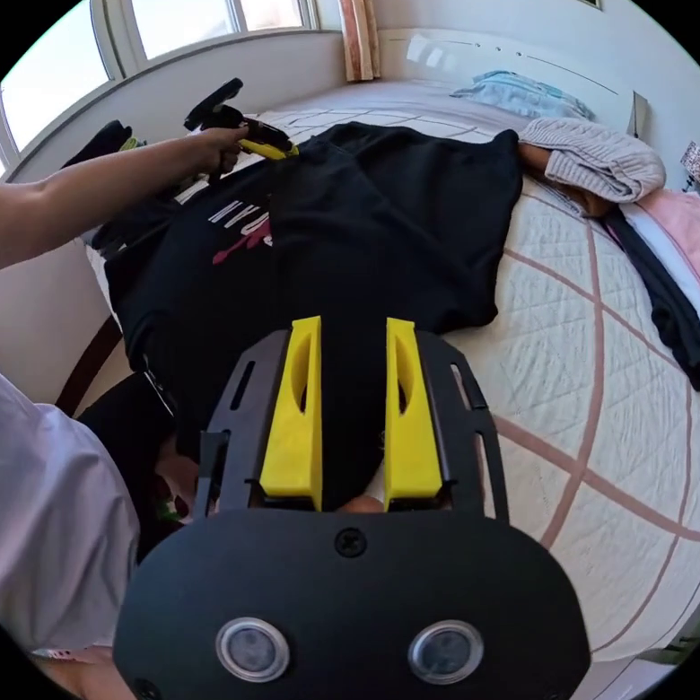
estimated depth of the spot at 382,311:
215 mm
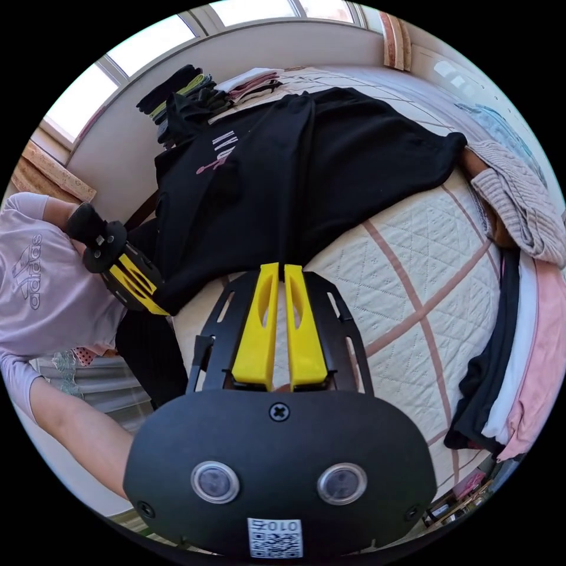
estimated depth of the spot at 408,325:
161 mm
